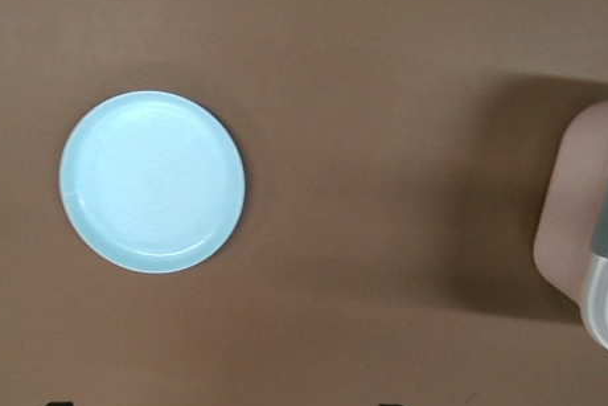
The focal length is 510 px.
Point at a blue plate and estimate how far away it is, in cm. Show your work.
Position in the image: (152, 175)
Edge pixels: (60, 182), (243, 182)
Apparent size = 243 − 60 = 183 px
Physical size ≈ 18.6 cm
Depth = focal length × physical size / apparent size = 510 × 18.6 / 183 = 51.8 cm
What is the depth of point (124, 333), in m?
0.581
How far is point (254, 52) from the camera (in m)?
0.503
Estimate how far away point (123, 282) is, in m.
0.565
